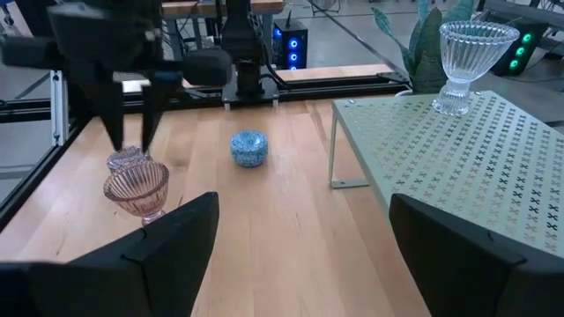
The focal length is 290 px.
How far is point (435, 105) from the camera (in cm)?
34.7
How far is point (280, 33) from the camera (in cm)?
264.0
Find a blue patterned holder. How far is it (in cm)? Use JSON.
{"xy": [249, 141], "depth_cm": 46.3}
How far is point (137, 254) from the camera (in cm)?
6.1
